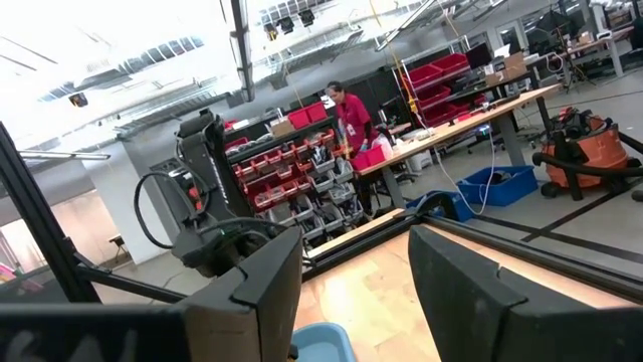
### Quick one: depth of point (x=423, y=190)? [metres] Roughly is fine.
3.46m.

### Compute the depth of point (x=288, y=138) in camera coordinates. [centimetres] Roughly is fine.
230cm.

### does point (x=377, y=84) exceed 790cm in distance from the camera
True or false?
False.

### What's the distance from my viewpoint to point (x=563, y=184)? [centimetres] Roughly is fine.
236cm.

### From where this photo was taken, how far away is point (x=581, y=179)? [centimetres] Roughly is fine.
224cm.

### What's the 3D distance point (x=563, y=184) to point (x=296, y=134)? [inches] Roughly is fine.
78in.

